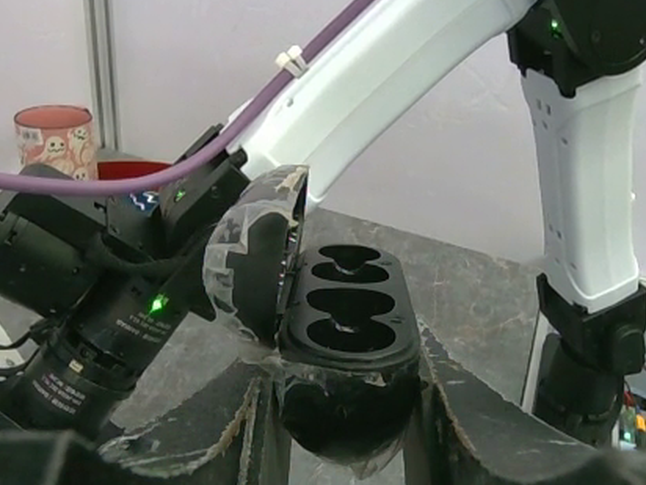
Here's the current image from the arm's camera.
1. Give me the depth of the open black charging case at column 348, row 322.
approx. 4.8 inches
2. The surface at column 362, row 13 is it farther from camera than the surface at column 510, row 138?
no
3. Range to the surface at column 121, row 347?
approx. 13.3 inches
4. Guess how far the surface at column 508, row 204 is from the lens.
approx. 32.3 inches
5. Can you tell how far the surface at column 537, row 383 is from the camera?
approx. 23.1 inches
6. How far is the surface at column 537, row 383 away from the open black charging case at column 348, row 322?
approx. 20.5 inches
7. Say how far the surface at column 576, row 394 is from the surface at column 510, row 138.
approx. 14.8 inches
